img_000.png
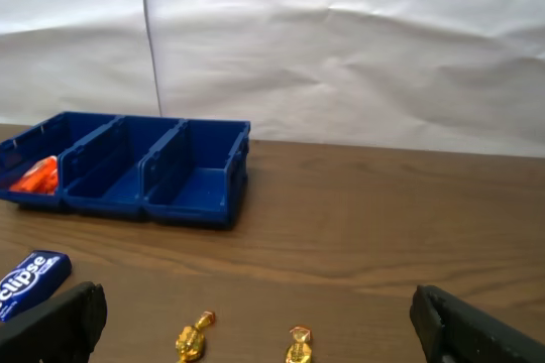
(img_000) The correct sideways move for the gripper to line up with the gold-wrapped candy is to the left.
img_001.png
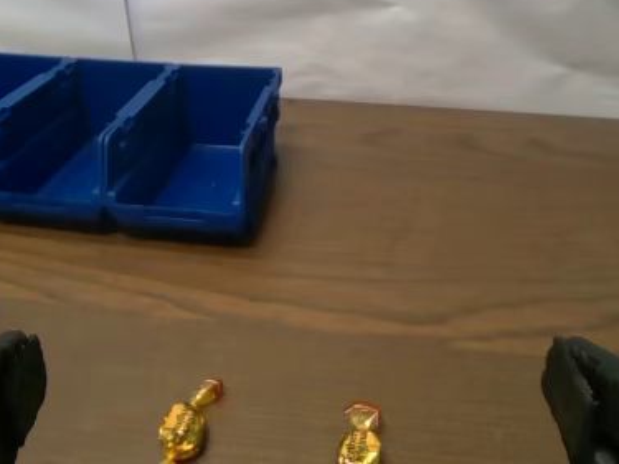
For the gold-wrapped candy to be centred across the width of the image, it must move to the right.
